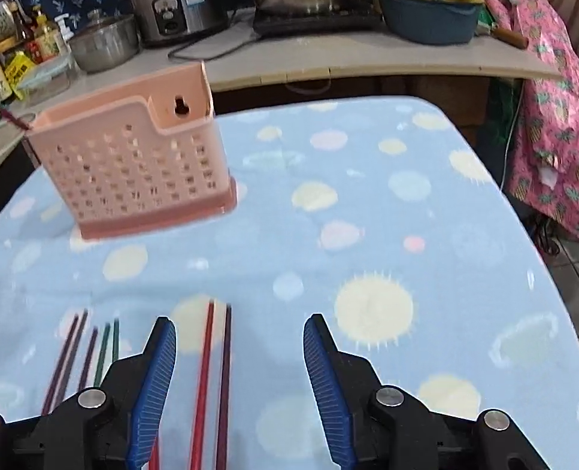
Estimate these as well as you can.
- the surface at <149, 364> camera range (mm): 90
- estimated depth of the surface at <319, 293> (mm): 294
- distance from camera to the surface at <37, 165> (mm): 643
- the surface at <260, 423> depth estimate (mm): 225
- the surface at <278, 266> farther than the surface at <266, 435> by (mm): 101
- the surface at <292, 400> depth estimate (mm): 234
